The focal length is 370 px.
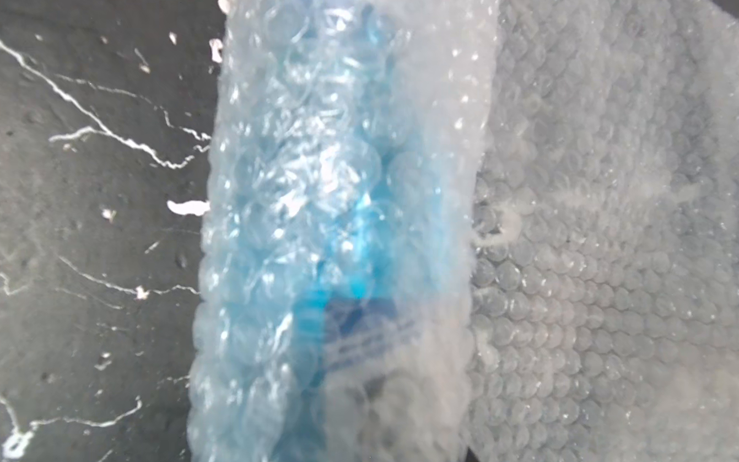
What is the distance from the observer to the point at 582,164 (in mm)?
157

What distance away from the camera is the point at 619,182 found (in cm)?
16.8

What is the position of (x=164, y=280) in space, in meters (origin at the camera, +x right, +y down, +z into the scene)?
(-0.058, 0.013, 0.100)

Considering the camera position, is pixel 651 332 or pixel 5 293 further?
pixel 651 332

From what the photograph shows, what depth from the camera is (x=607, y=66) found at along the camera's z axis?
0.170 meters

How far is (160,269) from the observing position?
99 mm

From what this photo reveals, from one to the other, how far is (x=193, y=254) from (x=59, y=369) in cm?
4.2

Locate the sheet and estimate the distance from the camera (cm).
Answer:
(626, 248), 16.9 cm

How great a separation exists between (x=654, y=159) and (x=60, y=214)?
230 millimetres

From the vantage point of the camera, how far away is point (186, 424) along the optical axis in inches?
3.94

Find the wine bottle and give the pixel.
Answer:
(340, 248)

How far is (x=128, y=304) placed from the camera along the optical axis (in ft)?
0.313

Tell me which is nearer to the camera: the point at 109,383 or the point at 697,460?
the point at 109,383

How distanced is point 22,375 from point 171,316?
0.036m

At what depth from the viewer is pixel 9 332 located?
3.28 inches

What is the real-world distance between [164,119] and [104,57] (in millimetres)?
21

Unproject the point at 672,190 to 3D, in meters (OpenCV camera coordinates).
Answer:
(0.139, -0.017, 0.185)

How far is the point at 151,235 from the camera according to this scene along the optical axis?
0.324ft

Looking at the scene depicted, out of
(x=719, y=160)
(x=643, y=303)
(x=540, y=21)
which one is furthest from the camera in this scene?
(x=719, y=160)
